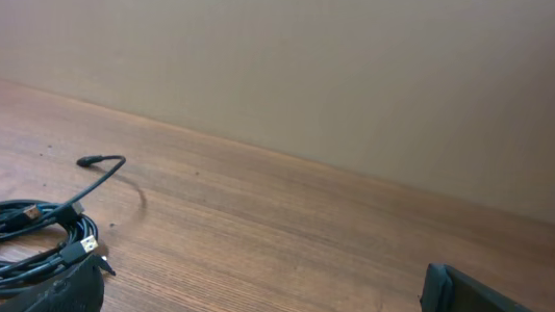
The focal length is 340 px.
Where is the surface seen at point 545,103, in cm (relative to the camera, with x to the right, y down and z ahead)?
(41.2, -8.1, 52.7)

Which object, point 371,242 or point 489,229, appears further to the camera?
point 489,229

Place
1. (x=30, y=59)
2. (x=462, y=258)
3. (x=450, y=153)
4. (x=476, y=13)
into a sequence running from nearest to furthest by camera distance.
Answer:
(x=462, y=258) < (x=476, y=13) < (x=450, y=153) < (x=30, y=59)

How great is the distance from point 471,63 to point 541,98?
0.390 feet

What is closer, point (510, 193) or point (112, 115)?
point (510, 193)

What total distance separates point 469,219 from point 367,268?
0.26 meters

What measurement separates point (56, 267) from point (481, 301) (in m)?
0.33

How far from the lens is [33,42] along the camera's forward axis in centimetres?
67.8

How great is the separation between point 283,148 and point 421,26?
306 millimetres

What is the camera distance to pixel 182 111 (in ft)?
2.18

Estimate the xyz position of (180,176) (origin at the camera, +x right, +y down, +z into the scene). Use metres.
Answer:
(-0.145, 0.030, 0.503)

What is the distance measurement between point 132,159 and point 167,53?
226 millimetres

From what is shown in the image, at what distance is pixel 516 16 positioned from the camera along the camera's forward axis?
1.618 feet

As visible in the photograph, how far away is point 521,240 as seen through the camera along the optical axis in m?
0.52

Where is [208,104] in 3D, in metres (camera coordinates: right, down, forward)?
(-0.133, -0.099, 0.647)

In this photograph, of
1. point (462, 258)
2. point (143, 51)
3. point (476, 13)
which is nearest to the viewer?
point (462, 258)

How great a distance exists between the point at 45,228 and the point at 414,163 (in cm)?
55.8

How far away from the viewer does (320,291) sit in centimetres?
34.9

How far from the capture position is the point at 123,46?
2.100 ft

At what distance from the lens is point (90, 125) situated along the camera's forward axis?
59.9cm

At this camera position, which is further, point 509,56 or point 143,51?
point 143,51

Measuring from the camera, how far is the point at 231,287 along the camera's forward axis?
33.2 cm

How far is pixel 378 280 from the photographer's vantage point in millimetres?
381
